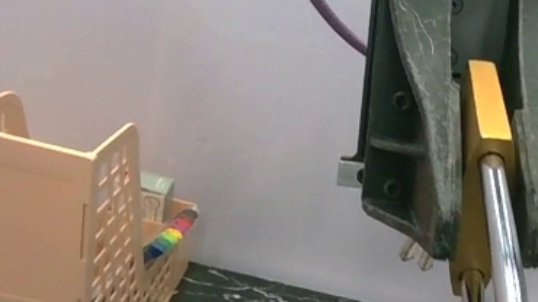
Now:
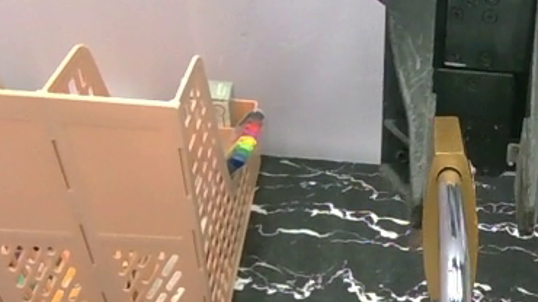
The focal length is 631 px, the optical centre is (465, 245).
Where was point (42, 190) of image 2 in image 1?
out of view
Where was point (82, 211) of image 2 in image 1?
out of view
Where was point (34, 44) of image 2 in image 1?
out of view
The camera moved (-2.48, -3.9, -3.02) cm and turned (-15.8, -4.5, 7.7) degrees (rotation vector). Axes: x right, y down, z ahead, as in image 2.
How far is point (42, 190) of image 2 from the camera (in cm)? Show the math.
Match in image 1: out of view, so can't triangulate
Estimated depth ≈ 43.9 cm
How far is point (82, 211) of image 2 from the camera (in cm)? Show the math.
Match in image 1: out of view, so can't triangulate
Estimated depth ≈ 45.5 cm
